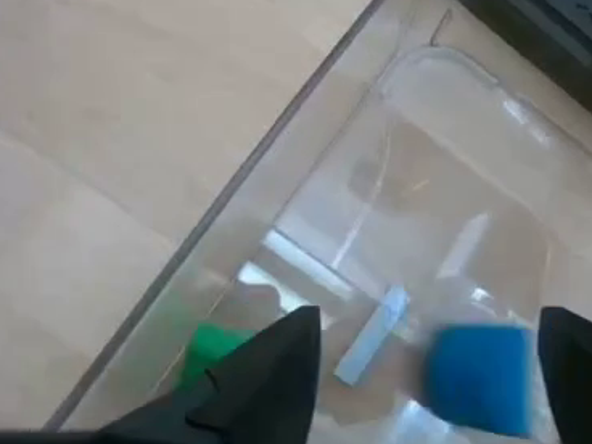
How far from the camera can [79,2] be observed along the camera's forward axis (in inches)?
8.09

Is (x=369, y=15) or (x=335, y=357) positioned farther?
(x=369, y=15)

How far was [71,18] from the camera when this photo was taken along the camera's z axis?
204 millimetres

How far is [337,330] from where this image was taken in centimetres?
19.5

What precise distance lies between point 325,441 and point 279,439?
4.75 inches

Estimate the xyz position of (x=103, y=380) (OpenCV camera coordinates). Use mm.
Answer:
(-63, 53, 184)

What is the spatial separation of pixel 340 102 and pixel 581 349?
0.152 meters

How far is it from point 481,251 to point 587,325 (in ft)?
0.405

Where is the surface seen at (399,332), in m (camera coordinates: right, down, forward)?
(0.040, 0.043, 0.197)

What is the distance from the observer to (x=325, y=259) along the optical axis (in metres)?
0.199

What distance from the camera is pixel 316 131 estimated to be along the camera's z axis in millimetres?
208

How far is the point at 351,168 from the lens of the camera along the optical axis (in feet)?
0.678

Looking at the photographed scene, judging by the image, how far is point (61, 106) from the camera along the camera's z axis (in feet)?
0.651

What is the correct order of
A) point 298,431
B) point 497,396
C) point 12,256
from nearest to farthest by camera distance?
point 298,431
point 497,396
point 12,256

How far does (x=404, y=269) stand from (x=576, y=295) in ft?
0.260

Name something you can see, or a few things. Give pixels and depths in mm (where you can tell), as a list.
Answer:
- green block (206, 353)
- blue block (480, 377): 173 mm

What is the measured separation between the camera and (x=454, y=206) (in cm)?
20.9

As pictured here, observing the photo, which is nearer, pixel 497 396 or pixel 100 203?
pixel 497 396
